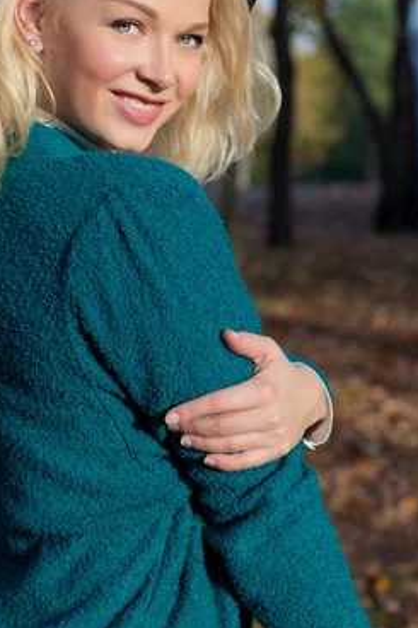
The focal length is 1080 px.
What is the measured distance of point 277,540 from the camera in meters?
1.36

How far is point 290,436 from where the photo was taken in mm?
1442

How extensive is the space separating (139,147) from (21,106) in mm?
211

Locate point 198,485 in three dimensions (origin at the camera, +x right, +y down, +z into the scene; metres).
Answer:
(-0.01, 0.22, 1.38)

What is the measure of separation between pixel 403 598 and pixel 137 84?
4.22 m

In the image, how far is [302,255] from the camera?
14.5 metres

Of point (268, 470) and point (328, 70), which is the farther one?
point (328, 70)

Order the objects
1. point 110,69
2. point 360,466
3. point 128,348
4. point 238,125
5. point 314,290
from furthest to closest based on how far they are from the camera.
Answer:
point 314,290 → point 360,466 → point 238,125 → point 110,69 → point 128,348

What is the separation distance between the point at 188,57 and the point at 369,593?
165 inches

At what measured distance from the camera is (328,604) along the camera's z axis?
4.50 ft

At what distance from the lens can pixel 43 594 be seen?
4.58 feet

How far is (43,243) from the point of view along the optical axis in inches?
53.2

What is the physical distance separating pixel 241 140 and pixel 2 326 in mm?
765

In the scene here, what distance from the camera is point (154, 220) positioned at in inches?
52.3

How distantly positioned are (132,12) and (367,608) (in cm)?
422

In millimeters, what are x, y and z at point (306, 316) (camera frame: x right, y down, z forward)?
(1025, 26, 11393)

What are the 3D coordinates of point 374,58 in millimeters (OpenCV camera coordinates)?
(5445, -8390, 35261)

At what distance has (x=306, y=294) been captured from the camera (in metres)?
12.4

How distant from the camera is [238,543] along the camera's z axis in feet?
4.47

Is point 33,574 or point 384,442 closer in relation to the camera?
point 33,574

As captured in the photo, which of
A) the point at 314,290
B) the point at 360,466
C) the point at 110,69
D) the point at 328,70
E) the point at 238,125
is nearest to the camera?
the point at 110,69

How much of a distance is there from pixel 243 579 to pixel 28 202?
0.55 metres
